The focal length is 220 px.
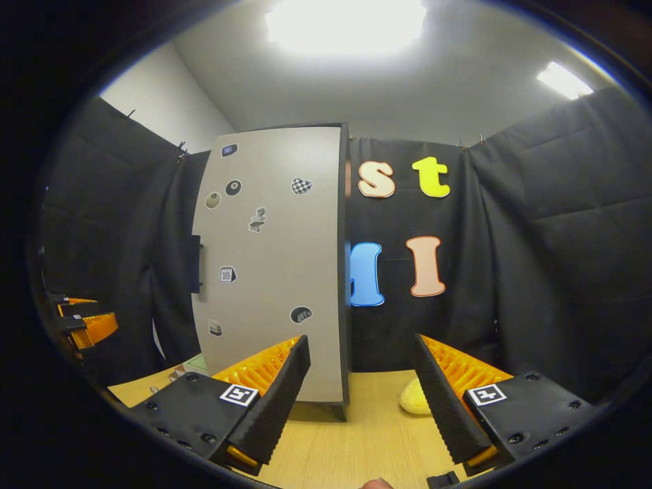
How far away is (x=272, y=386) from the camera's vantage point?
0.078 metres

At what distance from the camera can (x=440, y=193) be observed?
0.986 metres

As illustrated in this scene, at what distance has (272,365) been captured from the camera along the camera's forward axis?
0.338 ft

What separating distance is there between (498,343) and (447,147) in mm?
1277

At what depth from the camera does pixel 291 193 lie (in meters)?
0.389

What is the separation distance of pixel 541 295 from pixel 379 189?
0.939m

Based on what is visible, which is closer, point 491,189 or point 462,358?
point 462,358

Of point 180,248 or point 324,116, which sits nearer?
point 180,248

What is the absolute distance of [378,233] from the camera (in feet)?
3.193

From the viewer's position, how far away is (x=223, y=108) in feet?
6.236

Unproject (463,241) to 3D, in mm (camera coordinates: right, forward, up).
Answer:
(648, 882, 20)

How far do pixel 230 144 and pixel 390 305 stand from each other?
906mm

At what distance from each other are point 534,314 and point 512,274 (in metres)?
0.228

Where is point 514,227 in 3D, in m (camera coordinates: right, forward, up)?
(0.805, 0.676, 0.094)

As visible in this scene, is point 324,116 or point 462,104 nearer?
point 462,104

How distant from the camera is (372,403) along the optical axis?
44.4cm

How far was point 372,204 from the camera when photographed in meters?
1.015
